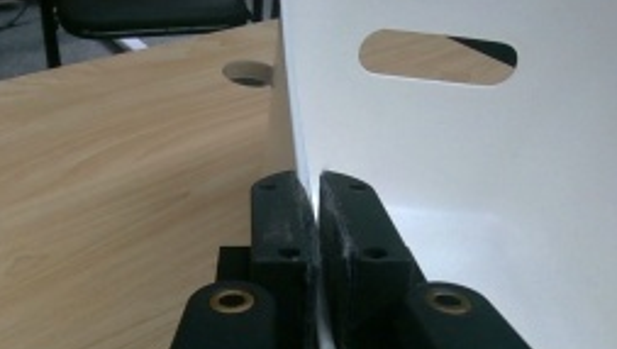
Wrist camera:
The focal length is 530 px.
Give me the range from the camera to the spot at pixel <232, 306>. Round it. Reply in plain English.
3 inches, roughly.
What depth does the camera see the white plastic bin at <598, 154> at? Round it. Reply in plain English.
The depth is 11 inches.
How far is the spot at pixel <171, 301> from where the picture was taken? Round it. Reply in plain English.
I'd say 10 inches.
What's nearer the camera in this picture, the spot at pixel <423, 159> or the spot at pixel <220, 79>? Reply in plain English.
The spot at pixel <423, 159> is in front.
For this image, determine the depth of the spot at pixel <506, 289>. Round it. Reply in plain English.
I'd estimate 11 inches.
how far away is the spot at pixel <328, 79> from the camera in this shot
Round it. Reply in plain English.
It's roughly 11 inches from the lens.
